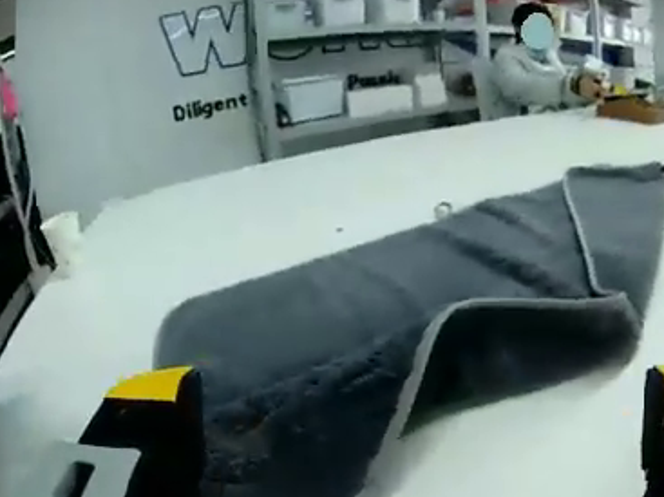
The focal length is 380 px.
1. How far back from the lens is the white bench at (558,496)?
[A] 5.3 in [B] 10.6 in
[A]
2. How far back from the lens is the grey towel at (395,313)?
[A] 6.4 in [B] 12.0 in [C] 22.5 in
[B]
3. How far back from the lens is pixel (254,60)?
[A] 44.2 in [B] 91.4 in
[B]
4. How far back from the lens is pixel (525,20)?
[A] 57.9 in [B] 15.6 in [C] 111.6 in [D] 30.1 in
[A]
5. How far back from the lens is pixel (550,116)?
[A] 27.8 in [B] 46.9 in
[B]
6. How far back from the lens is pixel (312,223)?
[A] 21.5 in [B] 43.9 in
[A]
